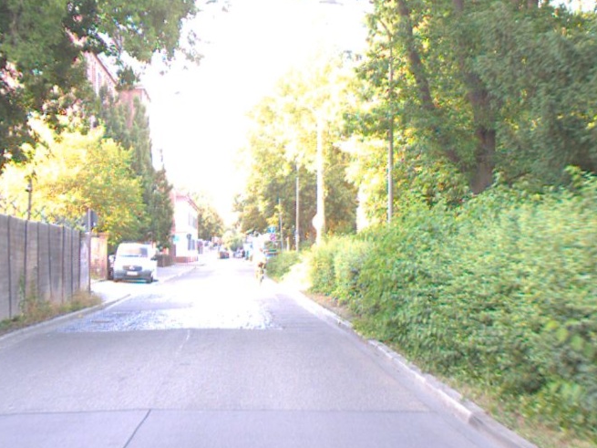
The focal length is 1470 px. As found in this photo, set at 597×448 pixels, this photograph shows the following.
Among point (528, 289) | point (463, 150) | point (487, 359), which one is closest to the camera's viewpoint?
point (528, 289)

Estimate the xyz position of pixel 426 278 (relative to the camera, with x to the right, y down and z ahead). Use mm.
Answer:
(1609, 658, 18562)

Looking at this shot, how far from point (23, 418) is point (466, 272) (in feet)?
17.3

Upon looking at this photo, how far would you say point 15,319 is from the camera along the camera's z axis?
3065 cm

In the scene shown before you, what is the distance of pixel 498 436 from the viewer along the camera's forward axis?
12554 mm

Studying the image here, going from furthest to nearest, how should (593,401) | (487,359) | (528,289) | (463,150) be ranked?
(463,150) → (487,359) → (528,289) → (593,401)

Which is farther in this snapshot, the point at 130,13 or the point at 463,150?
the point at 463,150

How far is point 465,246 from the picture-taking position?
1700 cm

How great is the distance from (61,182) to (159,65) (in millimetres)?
46491

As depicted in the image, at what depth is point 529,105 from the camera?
60.7 feet

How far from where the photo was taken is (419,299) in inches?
719

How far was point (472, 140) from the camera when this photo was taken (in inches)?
1645

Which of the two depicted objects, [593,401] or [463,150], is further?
[463,150]

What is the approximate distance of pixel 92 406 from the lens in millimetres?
15393

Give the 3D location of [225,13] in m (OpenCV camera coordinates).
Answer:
(-1.55, -4.28, 31.44)

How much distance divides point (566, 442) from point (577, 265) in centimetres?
133

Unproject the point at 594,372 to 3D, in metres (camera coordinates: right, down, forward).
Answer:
(2.01, 0.97, 10.06)

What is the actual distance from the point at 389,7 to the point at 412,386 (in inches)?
940

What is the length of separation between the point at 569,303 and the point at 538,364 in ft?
8.08

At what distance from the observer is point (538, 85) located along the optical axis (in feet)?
60.9

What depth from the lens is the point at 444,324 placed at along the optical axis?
1715 cm

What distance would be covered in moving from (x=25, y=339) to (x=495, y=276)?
15.3 meters
